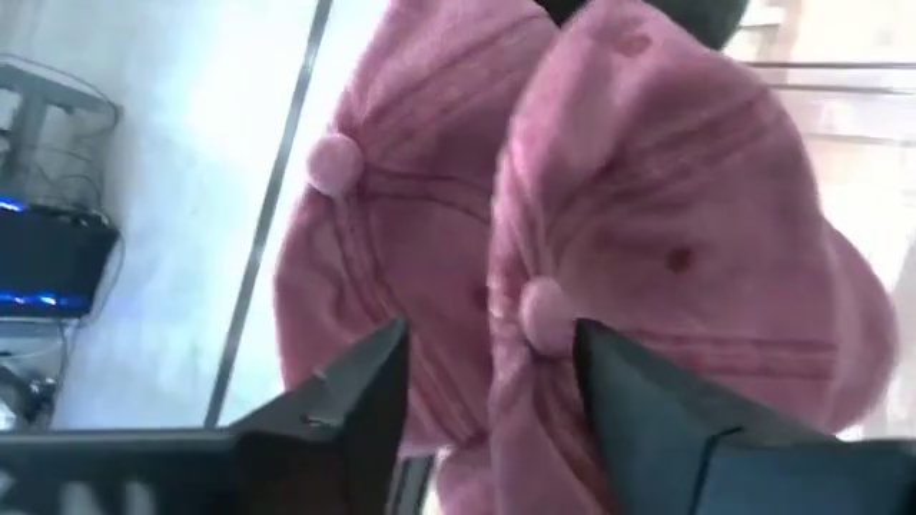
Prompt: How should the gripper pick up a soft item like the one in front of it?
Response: Pinch a fold of the fabric gently but firmly, and lift slowly so it doesn't slip or drag the other one along.

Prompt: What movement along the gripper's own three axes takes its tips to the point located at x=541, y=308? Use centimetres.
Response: right 0.7, then up 1.2, then back 0.7

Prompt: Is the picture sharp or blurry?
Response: Somewhat blurry, with a bright, washed-out background.

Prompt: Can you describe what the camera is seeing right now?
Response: Two pink fabric baseball caps fill the middle of the view, seen from above with their crown buttons and stitched seams showing. Dark gripper fingers reach in from the bottom edge around the nearer cap. Behind them is a pale, shiny surface crossed by a dark line, with some dark equipment showing blue lights on the left.

